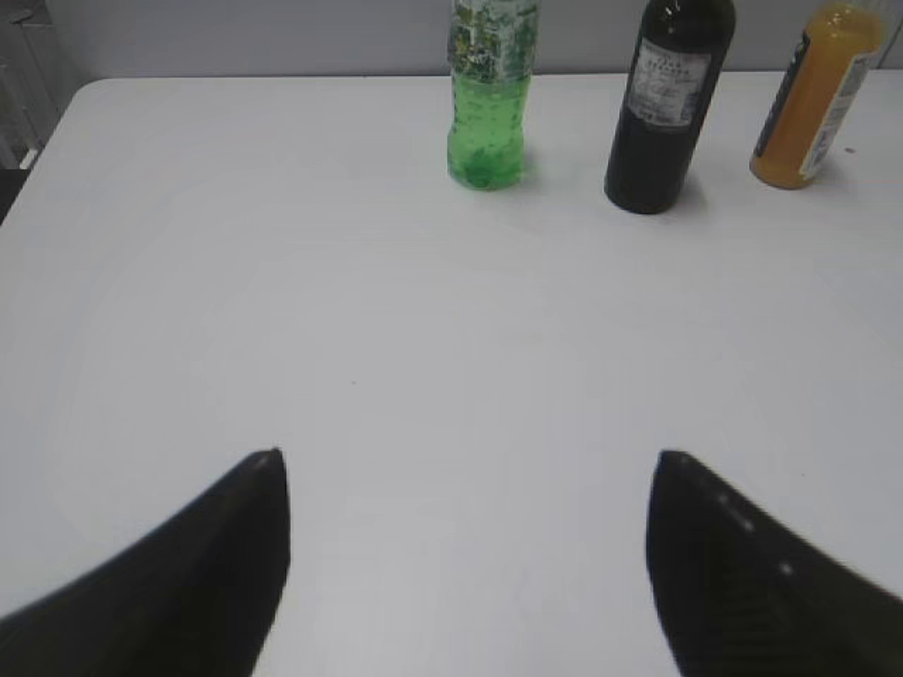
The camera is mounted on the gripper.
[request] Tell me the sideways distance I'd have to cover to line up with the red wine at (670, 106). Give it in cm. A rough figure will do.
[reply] That's 13 centimeters to the right.
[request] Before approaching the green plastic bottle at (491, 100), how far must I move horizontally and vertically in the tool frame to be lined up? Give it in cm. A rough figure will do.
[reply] The gripper should go 2 centimeters to the right and 5 centimeters up.
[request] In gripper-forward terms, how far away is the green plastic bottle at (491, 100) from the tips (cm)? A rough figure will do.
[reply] Estimated 40 centimeters.
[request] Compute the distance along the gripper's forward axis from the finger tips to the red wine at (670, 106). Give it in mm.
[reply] It's 365 millimeters.
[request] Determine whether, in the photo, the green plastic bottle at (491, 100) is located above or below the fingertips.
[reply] In the photo, the green plastic bottle at (491, 100) is above the fingertips.
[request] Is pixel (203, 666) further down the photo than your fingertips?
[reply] Yes.
